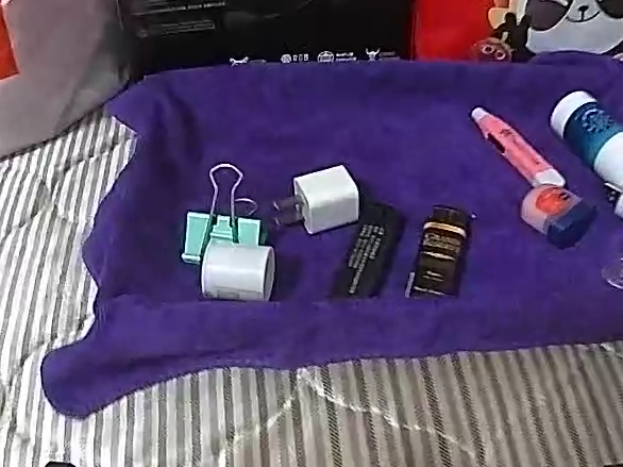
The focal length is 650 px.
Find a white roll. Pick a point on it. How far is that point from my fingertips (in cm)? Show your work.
Where the fingertips would meet: at (337, 460), depth ≈ 13.1 cm
White roll: at (238, 273), depth ≈ 31.3 cm
Ahead = object depth - fingertip depth = 31.3 - 13.1 = 18.2 cm
Right of the fingertips ≈ -4.8 cm
Down from the fingertips ≈ -4.3 cm
Distance = sqrt(ahead^2 + right^2 + down^2) = sqrt(18.2^2 + (-4.8)^2 + (-4.3)^2) = 19.3 cm
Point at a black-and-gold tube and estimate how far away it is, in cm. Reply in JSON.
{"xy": [440, 250], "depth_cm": 34.3}
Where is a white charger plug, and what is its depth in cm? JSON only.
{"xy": [323, 199], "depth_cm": 34.6}
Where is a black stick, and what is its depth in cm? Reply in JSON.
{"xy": [368, 252], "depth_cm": 33.9}
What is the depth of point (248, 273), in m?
0.313
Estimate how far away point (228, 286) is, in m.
0.314
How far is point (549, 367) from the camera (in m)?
0.312
